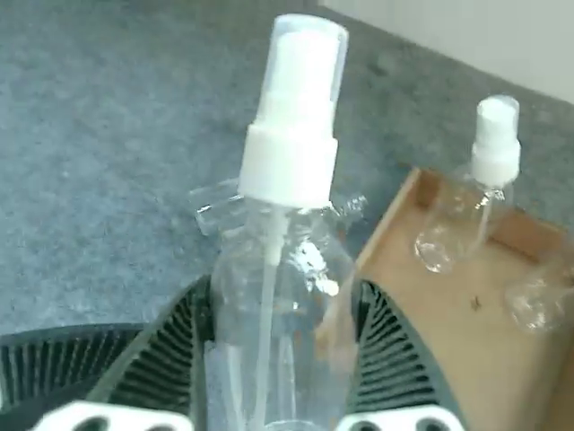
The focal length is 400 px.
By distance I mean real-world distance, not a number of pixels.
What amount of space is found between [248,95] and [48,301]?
245 mm

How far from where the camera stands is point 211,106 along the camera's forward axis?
39.0cm

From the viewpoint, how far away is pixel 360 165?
1.147 feet

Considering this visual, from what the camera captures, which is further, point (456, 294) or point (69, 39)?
point (69, 39)

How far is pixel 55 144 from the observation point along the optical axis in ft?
1.230

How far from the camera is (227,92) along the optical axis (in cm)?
39.8

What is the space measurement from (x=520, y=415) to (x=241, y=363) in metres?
0.217

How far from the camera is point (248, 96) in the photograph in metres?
0.394

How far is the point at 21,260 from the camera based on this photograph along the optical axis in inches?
12.53

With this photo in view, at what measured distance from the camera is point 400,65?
16.02 inches

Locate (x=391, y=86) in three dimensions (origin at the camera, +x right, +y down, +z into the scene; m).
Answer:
(0.092, -0.125, 0.393)

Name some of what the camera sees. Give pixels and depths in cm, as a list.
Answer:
- bottle [278, 277]: 11.6 cm
- box floor [449, 314]: 28.4 cm

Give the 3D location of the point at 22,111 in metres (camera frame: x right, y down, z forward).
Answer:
(-0.269, -0.102, 0.397)

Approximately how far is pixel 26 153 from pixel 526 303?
434 millimetres

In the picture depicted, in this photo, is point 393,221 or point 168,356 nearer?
point 168,356

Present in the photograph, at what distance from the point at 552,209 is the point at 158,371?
333 millimetres

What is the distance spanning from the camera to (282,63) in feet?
0.351

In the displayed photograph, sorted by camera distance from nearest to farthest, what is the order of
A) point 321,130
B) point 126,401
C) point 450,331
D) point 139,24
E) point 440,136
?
1. point 126,401
2. point 321,130
3. point 450,331
4. point 440,136
5. point 139,24
